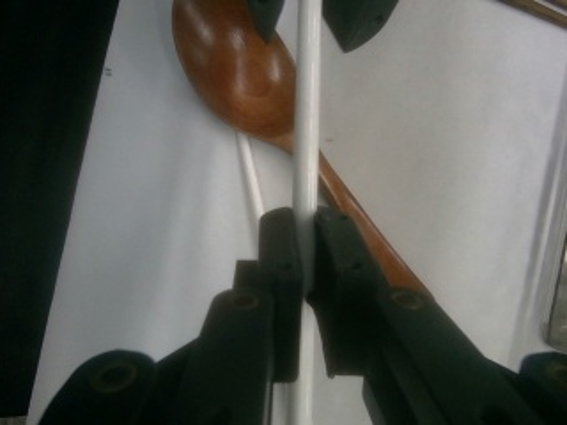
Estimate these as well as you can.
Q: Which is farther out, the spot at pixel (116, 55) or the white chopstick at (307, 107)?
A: The spot at pixel (116, 55).
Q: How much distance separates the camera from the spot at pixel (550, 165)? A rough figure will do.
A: 0.23 m.
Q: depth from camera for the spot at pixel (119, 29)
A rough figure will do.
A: 0.15 m.
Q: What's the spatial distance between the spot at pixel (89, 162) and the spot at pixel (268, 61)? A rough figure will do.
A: 0.08 m.
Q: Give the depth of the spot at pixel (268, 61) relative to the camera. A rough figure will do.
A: 0.15 m.
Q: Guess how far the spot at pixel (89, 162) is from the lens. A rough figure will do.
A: 0.15 m.
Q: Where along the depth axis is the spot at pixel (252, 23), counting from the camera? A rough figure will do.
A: 0.14 m.
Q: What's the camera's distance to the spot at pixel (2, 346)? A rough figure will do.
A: 0.16 m.
